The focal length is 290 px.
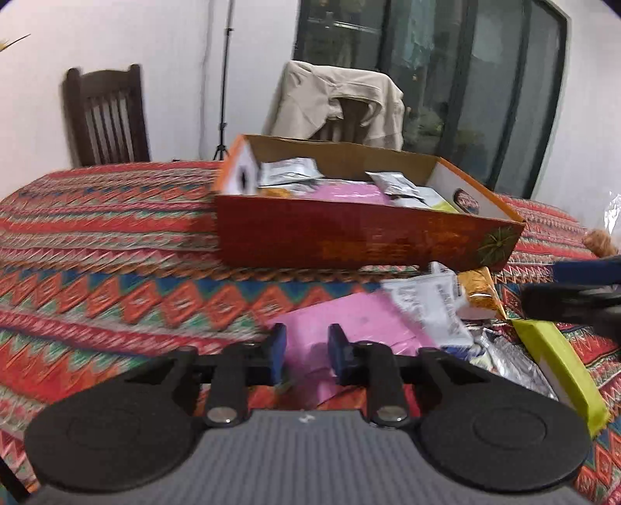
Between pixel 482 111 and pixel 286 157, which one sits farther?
pixel 482 111

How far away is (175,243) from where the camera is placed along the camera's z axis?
27.0cm

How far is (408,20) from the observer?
135.6 centimetres

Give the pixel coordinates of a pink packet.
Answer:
[349, 315]

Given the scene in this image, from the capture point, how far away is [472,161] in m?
1.972

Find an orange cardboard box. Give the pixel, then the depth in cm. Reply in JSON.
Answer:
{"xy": [369, 241], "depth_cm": 25.0}

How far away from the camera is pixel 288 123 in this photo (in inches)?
40.14

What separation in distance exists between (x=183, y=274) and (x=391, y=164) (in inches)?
14.12

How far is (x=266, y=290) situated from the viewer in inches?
9.19

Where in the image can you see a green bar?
(555, 361)

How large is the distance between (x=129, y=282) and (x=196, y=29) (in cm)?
146.8

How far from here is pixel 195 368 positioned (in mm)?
86

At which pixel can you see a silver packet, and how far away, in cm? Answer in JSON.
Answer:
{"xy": [427, 307], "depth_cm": 19.5}

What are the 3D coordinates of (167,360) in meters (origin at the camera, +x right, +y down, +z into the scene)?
(-0.046, 0.033, 0.083)

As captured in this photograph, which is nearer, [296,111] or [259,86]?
[296,111]

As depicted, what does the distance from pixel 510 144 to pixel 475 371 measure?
8.768 ft

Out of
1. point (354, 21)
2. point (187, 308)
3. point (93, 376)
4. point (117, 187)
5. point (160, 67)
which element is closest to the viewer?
point (93, 376)

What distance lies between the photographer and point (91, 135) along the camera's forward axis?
53.7 cm

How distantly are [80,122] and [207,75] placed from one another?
105.1 cm

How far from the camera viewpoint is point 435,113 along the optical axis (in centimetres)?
175.6

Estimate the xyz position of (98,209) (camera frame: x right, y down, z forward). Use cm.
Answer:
(-28.2, -6.6, 31.0)
